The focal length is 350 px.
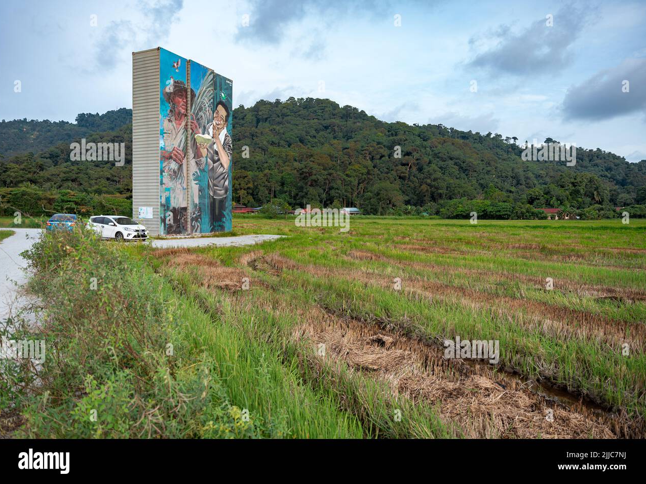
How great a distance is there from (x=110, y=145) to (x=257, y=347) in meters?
31.3

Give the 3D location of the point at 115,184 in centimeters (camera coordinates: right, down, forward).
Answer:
(-2401, -669, 4070)

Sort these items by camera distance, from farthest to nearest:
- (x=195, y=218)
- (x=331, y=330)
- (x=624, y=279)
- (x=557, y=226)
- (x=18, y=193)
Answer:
(x=557, y=226)
(x=18, y=193)
(x=195, y=218)
(x=624, y=279)
(x=331, y=330)

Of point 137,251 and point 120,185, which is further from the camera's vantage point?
point 120,185

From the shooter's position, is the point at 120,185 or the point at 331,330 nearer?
the point at 331,330

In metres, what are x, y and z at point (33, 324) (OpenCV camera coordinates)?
(-4.57, 1.31, 5.56)

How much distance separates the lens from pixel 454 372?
16.2 ft

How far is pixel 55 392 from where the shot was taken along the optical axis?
3265 millimetres

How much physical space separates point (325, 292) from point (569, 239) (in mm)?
27034

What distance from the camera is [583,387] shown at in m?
4.43

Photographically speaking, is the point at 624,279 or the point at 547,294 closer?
the point at 547,294

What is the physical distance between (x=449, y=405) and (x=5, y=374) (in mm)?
4532

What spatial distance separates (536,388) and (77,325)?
223 inches

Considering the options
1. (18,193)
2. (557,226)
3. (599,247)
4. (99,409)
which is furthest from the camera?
(557,226)

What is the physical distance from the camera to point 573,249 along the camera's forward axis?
20596mm

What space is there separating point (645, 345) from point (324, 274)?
8160 millimetres

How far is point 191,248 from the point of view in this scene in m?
17.6

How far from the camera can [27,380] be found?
3.31 meters

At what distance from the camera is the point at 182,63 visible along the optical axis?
25.2 metres

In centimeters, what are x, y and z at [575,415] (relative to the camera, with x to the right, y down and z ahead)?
(268, 184, 375)

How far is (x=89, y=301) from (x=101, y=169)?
45730 mm

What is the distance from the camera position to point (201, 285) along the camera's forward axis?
9.43 meters

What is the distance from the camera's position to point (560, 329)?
613 cm
